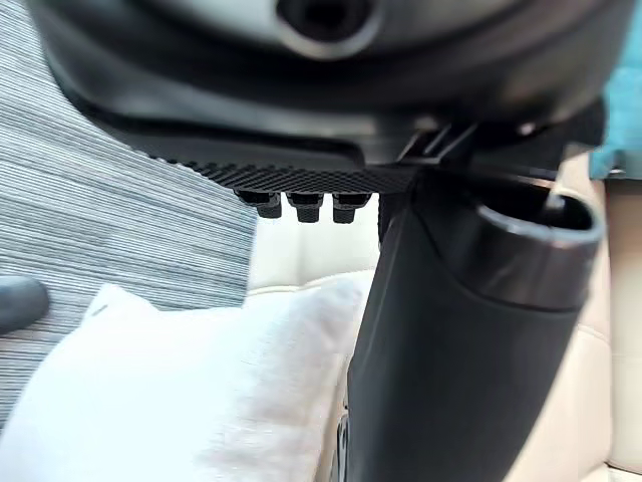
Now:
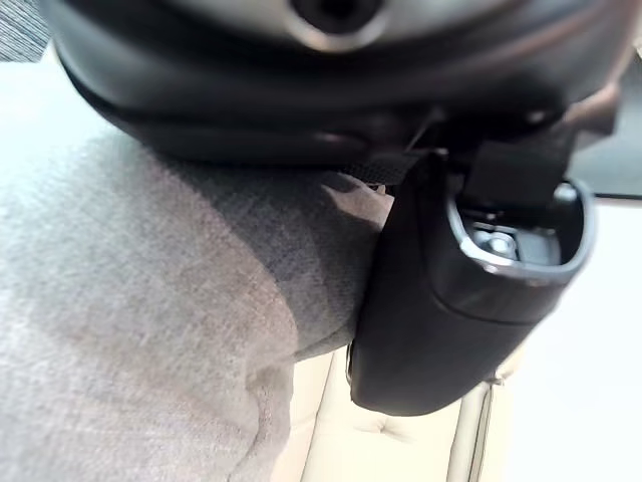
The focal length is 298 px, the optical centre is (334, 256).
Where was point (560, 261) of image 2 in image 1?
on the gripper
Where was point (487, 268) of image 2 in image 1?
moved
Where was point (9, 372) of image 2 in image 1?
out of view
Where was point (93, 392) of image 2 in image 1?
out of view
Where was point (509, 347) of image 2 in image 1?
on the gripper
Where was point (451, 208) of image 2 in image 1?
moved
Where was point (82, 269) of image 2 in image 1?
out of view
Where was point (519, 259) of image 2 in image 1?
moved
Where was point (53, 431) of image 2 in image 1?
out of view
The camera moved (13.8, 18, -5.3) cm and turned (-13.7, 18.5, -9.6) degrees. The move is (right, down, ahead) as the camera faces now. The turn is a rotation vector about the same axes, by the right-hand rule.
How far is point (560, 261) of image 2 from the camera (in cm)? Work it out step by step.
In image 1: it moves with the camera, so can't triangulate
Estimated depth ≈ 5.4 cm
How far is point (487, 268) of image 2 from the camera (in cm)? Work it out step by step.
In image 1: it moved, so can't triangulate
Estimated depth ≈ 5.0 cm
